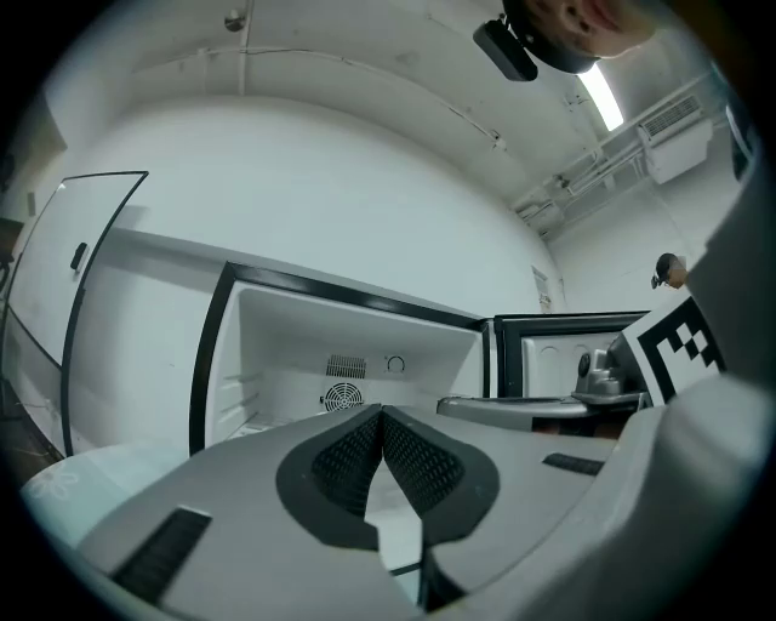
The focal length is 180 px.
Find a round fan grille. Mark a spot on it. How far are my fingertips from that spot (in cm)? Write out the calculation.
Where the fingertips would meet: pixel (401, 394), depth ≈ 11.0 cm
Round fan grille: pixel (341, 397), depth ≈ 35.7 cm
Forward = object depth - fingertip depth = 35.7 - 11.0 = 24.7 cm
Right of the fingertips ≈ -10.7 cm
Down from the fingertips ≈ 12.9 cm
Distance = √(forward² + right² + down²) = √(24.7² + (-10.7)² + 12.9²) = 29.8 cm
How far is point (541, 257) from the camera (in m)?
1.778
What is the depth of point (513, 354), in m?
0.236
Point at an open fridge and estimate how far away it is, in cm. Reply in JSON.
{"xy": [280, 340], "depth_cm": 34.6}
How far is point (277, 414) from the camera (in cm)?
30.8
